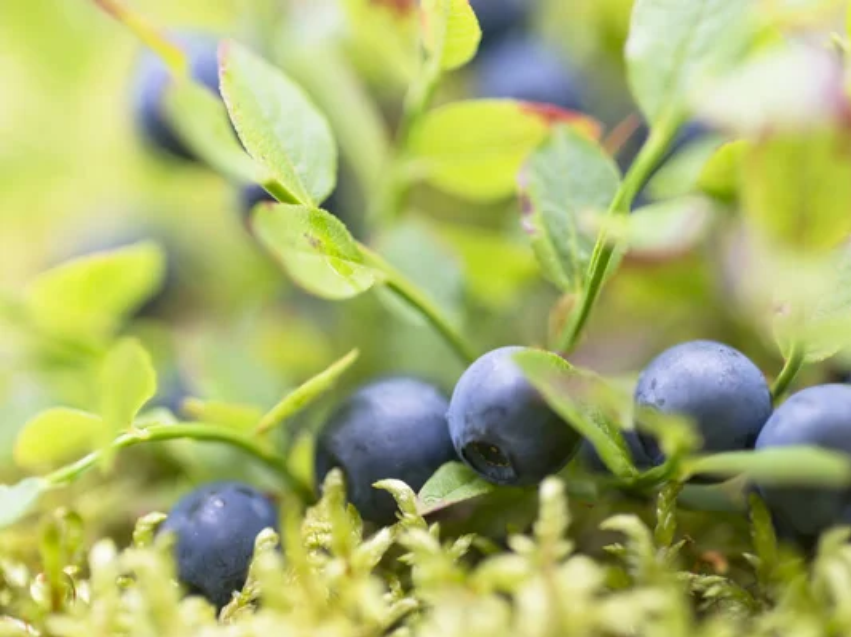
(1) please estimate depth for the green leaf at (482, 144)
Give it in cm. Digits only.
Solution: 10.1
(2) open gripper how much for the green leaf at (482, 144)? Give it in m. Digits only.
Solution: 0.007
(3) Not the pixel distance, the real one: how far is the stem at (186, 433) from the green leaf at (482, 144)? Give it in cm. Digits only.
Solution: 3.0
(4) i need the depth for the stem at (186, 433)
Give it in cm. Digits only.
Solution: 8.3
